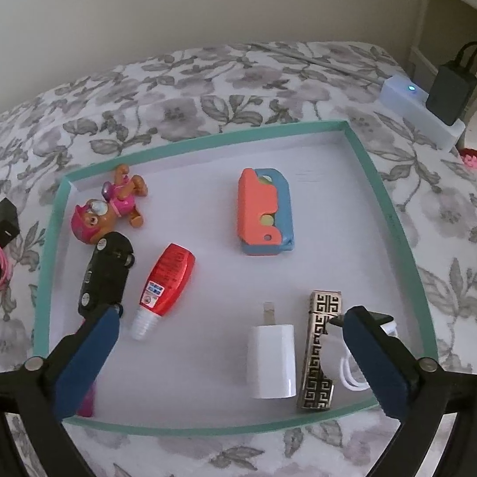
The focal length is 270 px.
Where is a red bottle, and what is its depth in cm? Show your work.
Position in the image: (166, 282)
Endpoints: (144, 285), (176, 302)
Apparent span = sqrt((176 - 144)**2 + (302 - 285)**2) = 36 px
True span ~ 2.5 cm
Distance from the camera = focal length * true span / apparent span = 270 * 2.5 / 36 = 18.8 cm
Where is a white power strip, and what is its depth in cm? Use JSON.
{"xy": [421, 111], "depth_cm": 23.5}
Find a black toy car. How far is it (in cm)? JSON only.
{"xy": [104, 274], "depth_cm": 18.6}
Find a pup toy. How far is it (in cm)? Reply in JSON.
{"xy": [109, 207], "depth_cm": 21.3}
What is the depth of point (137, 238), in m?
0.23
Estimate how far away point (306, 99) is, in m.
0.28
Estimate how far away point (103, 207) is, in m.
0.21
